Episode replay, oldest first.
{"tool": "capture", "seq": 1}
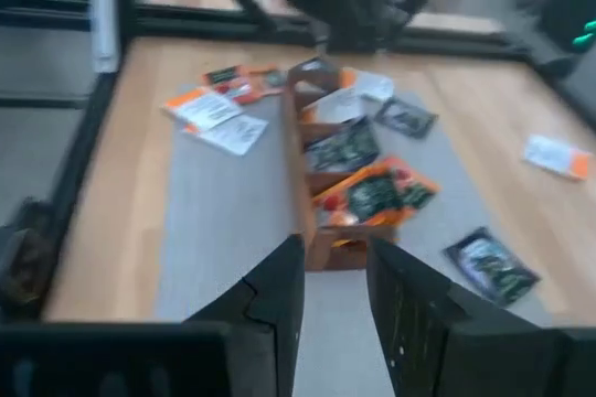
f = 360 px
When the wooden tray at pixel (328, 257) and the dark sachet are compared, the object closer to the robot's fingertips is the wooden tray.
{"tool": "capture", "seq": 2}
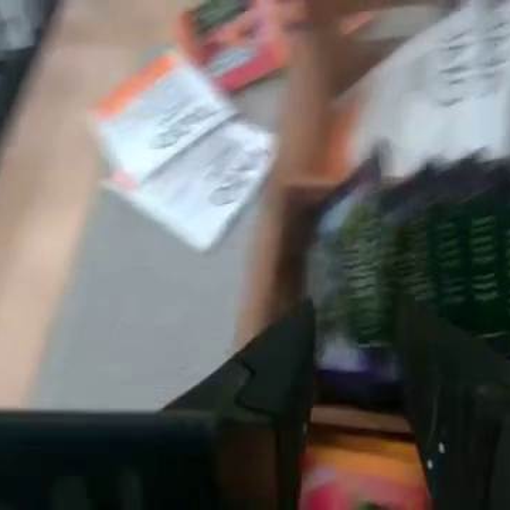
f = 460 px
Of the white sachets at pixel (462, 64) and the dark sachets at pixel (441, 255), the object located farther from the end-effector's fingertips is the white sachets.
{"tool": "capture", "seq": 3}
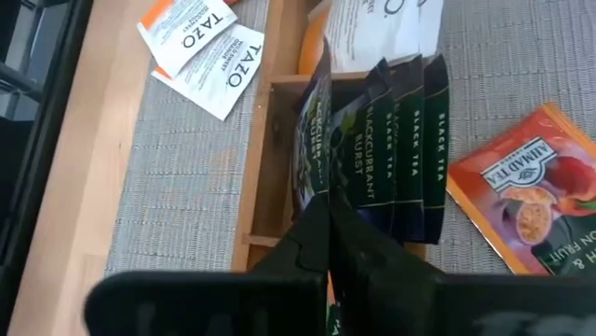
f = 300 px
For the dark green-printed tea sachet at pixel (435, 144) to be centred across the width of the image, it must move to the left.
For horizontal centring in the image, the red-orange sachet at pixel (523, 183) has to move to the left.
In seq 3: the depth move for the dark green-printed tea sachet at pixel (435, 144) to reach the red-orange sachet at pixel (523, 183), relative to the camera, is farther
